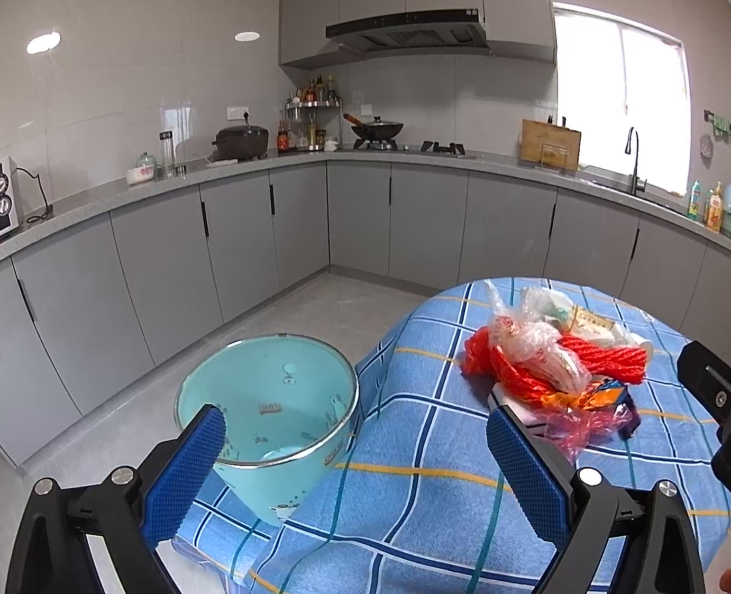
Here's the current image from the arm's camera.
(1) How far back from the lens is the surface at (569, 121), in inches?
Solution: 57.8
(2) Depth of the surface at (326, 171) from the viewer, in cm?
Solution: 179.6
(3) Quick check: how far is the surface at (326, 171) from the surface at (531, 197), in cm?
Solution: 112.5
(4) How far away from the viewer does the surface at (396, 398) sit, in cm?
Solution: 33.0
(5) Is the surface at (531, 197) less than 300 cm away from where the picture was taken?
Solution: yes
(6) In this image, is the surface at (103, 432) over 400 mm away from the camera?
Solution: yes
